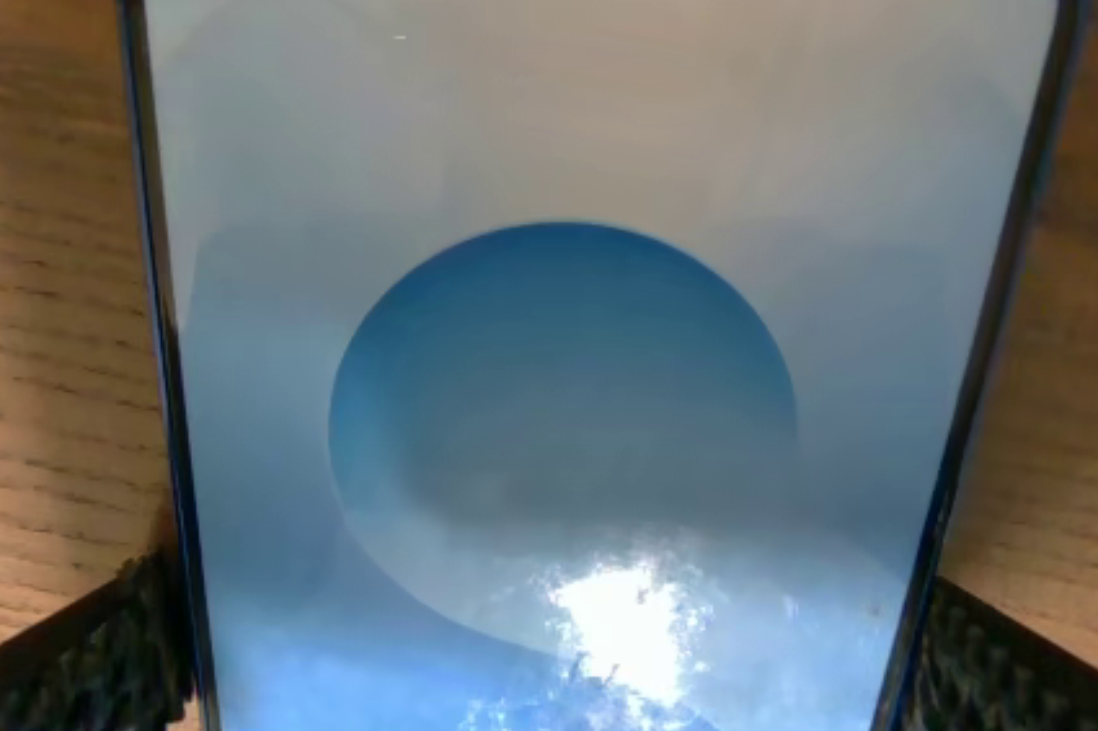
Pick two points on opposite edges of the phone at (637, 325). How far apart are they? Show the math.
Actual size ≈ 7.4 cm
Opposite edges: (156, 325), (998, 325)
Apparent size = 998 - 156 = 842 px
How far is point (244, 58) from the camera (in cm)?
6.5
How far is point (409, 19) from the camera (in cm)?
6.4
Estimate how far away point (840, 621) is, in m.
0.08
